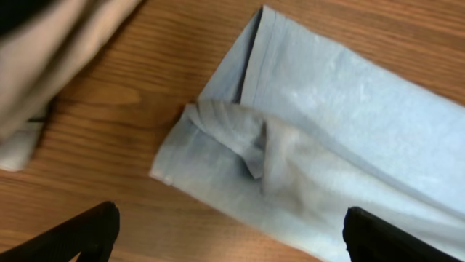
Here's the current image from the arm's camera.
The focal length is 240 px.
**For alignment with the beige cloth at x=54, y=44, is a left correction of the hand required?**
Yes.

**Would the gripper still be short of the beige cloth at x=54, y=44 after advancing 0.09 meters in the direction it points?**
No.

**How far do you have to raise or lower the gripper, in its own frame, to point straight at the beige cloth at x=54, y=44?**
0.061 meters up.

